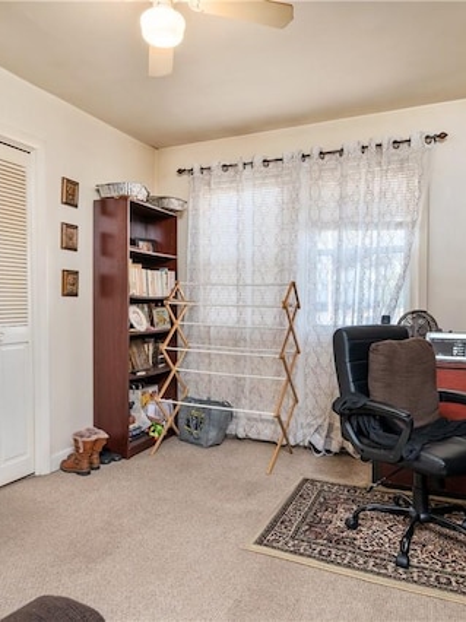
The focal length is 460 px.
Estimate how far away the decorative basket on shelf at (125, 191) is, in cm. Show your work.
Endpoints: (95, 188), (149, 192)
Physical span ≈ 39.9 cm
Span in the image = √((149 - 95)² + (192 - 188)²) = 54 px
Distance from the camera = focal length × physical span / span in the image = 460 × 39.9 / 54 = 339.9 cm
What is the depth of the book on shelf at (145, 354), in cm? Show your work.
Endpoints: (145, 339), (145, 371)
Physical span ≈ 25.3 cm
Span in the image = 371 - 339 = 32 px
Distance from the camera = focal length × physical span / span in the image = 460 × 25.3 / 32 = 363.7 cm
